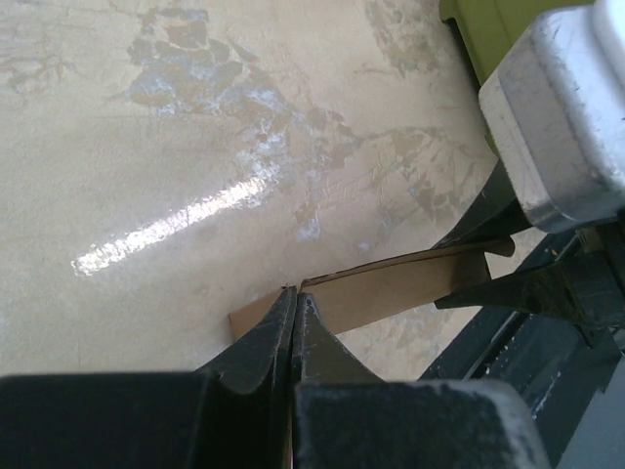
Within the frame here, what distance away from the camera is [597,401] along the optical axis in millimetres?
383

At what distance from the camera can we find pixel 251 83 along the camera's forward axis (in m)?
0.271

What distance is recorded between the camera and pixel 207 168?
0.796 ft

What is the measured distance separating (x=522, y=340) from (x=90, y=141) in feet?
1.249

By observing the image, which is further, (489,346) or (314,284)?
(489,346)

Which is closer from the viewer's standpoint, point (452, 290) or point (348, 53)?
point (452, 290)

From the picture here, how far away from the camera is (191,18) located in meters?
0.258

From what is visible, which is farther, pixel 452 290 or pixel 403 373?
pixel 403 373

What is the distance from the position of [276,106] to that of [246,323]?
0.519 ft

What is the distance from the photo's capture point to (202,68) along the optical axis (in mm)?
255

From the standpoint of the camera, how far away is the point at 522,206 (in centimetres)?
8.5

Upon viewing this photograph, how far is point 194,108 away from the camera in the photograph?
0.808 ft

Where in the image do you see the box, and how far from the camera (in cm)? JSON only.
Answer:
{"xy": [391, 289], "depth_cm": 18.6}

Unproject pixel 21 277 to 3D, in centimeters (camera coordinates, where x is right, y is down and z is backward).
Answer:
(-14.6, 1.9, -18.4)

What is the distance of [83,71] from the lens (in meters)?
0.218

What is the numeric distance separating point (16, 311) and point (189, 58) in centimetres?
18.1

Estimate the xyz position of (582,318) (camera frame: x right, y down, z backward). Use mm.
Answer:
(81, 25, -116)

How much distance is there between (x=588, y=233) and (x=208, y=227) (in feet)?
0.632
